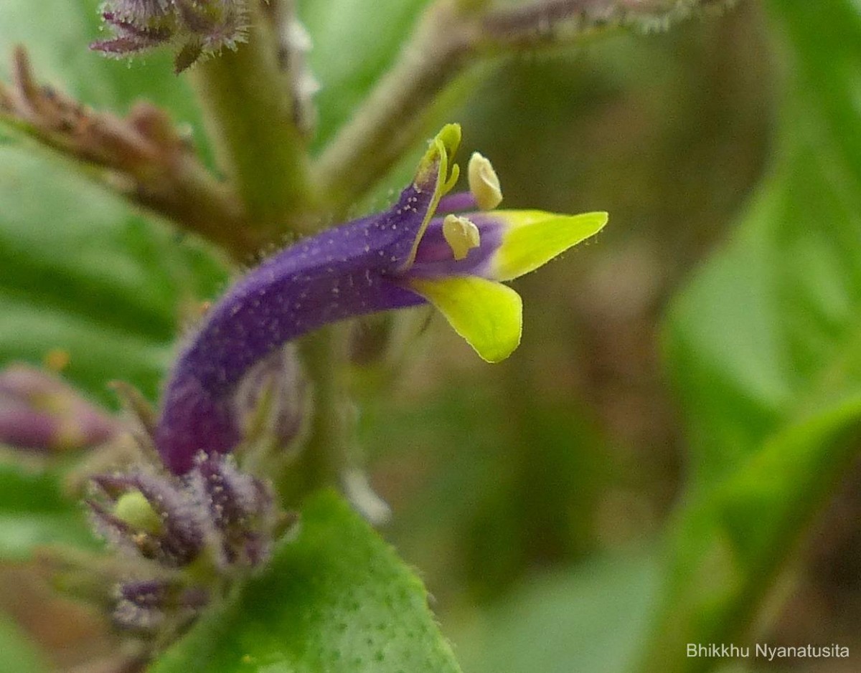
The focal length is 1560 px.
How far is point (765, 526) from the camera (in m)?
0.078
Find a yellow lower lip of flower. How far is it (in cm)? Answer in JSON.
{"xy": [477, 312], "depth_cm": 5.4}
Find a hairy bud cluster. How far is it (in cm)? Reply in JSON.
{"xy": [181, 536], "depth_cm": 5.6}
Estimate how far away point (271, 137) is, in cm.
6.1
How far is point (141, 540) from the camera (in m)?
0.055
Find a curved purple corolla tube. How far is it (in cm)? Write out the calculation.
Pixel: (365, 287)
Endpoints: (162, 403), (603, 214)
Size in pixels = √((603 - 162)² + (403 - 214)²) = 480 px
Actual size ≈ 1.7 cm
Depth = focal length × actual size / size in pixels = 1560 × 1.7 / 480 = 5.5 cm
